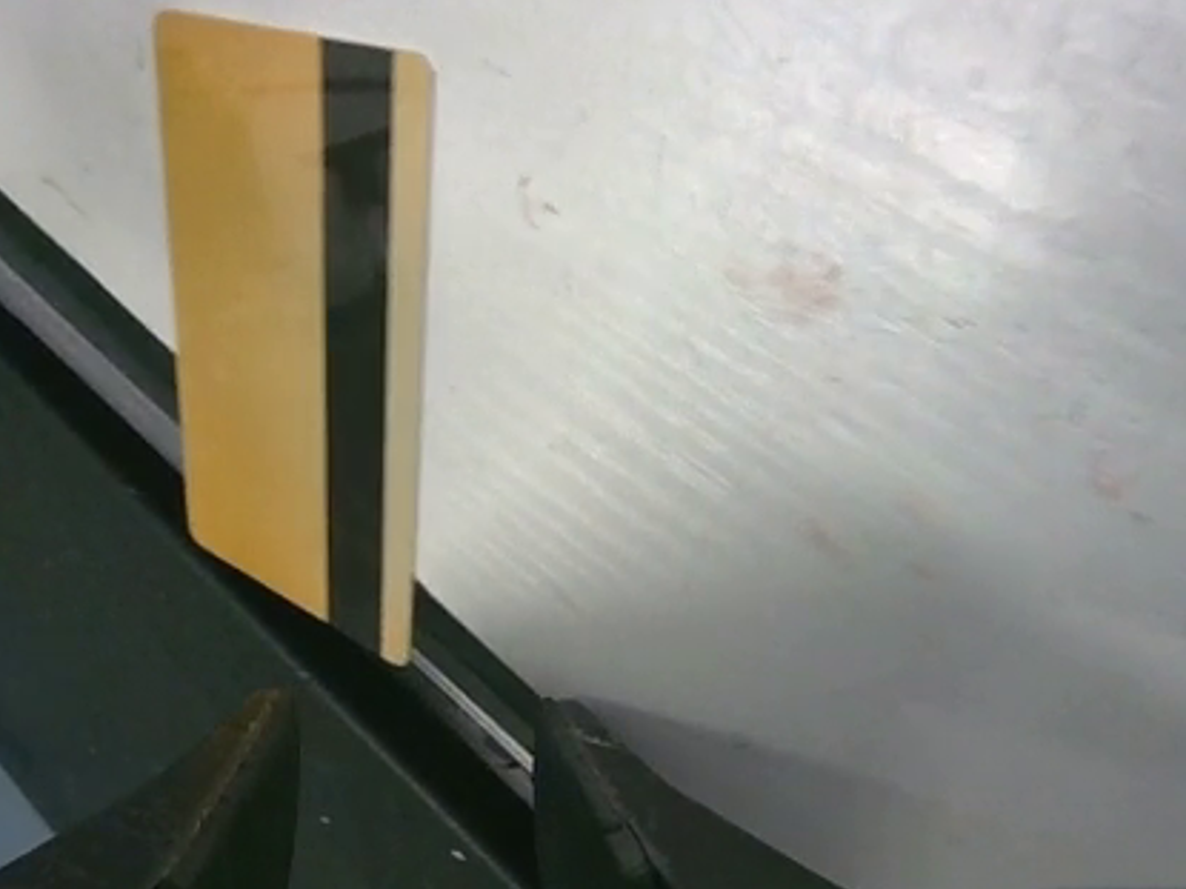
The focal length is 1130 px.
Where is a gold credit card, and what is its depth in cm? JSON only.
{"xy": [292, 130], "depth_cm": 14.7}
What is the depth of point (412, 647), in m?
0.173
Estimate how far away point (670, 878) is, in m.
0.084
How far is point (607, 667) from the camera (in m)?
0.143
